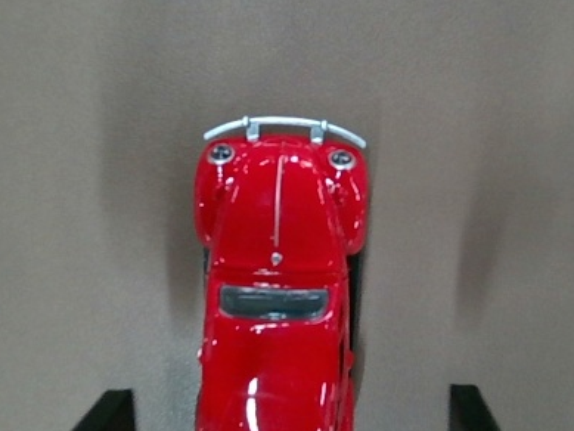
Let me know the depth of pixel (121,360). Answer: 187 millimeters.
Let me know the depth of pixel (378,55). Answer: 157 millimeters.
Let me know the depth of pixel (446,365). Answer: 179 millimeters.
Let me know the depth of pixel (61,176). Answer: 173 millimeters.
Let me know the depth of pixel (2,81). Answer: 167 millimeters.
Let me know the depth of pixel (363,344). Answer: 180 millimeters.
